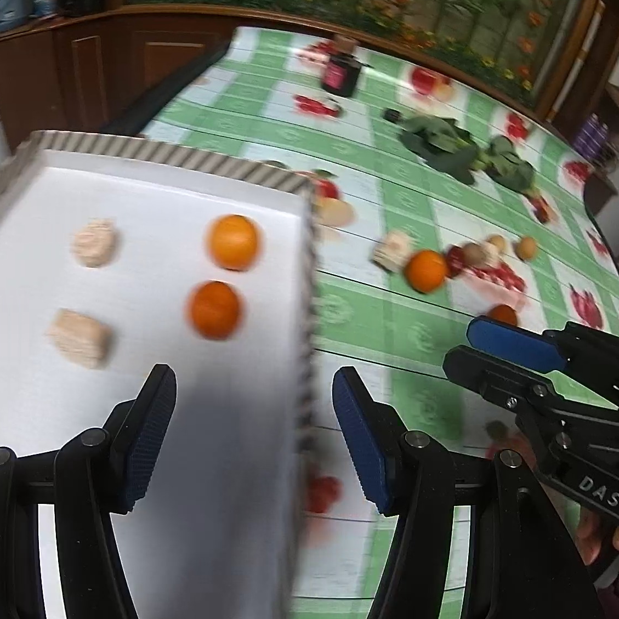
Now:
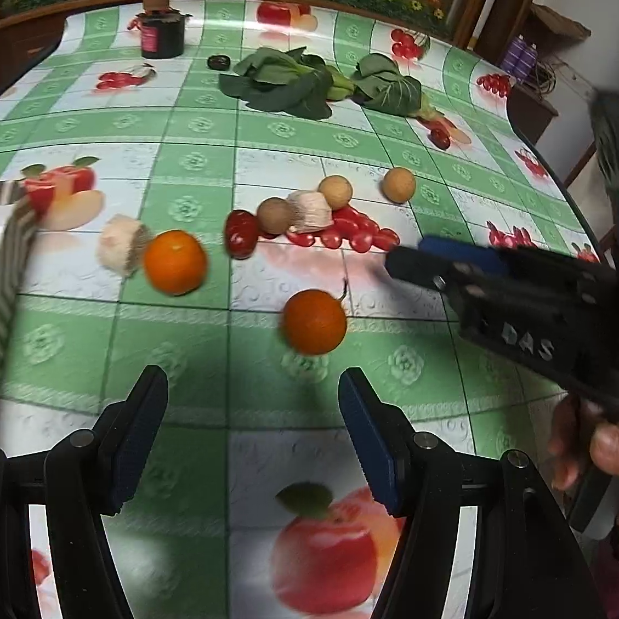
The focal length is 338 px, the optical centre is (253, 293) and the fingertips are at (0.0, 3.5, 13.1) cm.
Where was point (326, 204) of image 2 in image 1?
[498, 253]
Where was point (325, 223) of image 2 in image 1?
[495, 266]
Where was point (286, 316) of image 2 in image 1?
[493, 317]
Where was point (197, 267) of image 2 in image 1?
[441, 278]
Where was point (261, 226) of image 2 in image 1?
[463, 259]
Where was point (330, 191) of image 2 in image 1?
[496, 244]
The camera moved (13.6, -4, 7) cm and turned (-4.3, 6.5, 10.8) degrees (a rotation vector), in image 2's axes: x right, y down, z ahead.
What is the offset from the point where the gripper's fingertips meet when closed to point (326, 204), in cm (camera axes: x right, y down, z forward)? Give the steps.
Match in image 1: (498, 253)
Lens distortion: too large to triangulate
Depth by eye ≈ 19.2 cm
Right of the camera ≈ 4.3 cm
Down from the camera ≈ -5.3 cm
Offset = (right, down, depth) - fingertips = (4.3, -5.3, 19.2) - (0.0, 3.5, 13.1) = (4.3, -8.8, 6.1) cm
Between the fingers? no
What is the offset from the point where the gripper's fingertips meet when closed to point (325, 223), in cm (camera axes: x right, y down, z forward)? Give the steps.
Match in image 1: (495, 266)
Lens distortion: too large to triangulate
Depth by eye ≈ 19.5 cm
Right of the camera ≈ 4.3 cm
Down from the camera ≈ -4.1 cm
Offset = (right, down, depth) - fingertips = (4.3, -4.1, 19.5) - (0.0, 3.5, 13.1) = (4.3, -7.6, 6.4) cm
Between the fingers? no
